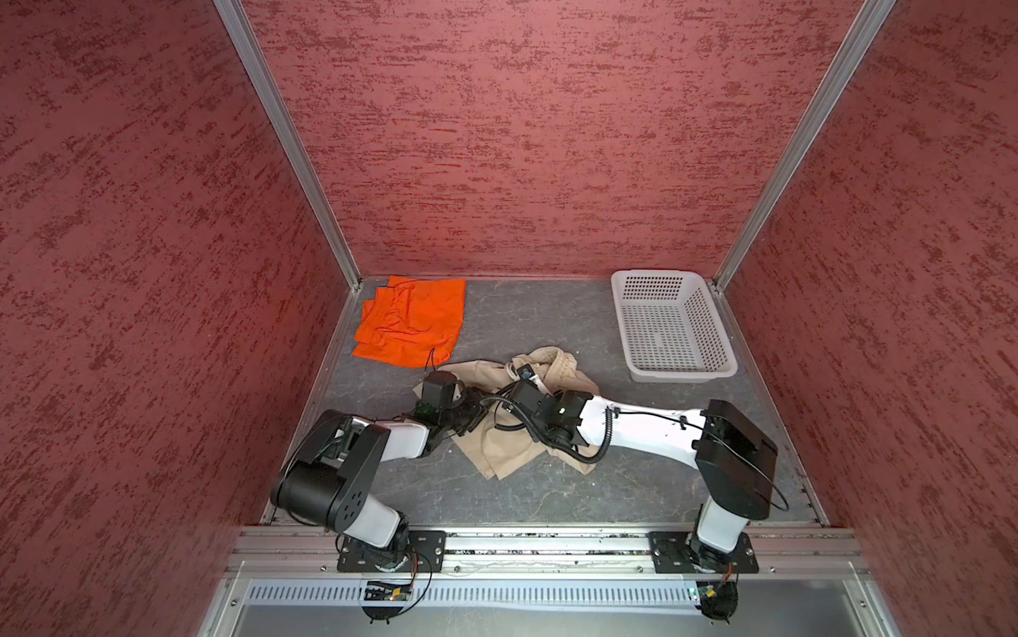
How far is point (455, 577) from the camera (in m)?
0.729
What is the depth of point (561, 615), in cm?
69.4
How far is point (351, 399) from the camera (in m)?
0.966
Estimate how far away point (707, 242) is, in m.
1.168
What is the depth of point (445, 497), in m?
0.823
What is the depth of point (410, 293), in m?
1.146
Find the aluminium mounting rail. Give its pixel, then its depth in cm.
(473, 553), 76.5 cm
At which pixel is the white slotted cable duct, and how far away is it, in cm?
(337, 593), 71.4 cm
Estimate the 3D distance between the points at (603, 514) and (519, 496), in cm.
17.9
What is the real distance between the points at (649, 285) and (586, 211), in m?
0.294
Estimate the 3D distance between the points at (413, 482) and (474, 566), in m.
0.212
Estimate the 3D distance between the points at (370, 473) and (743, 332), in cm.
111.3
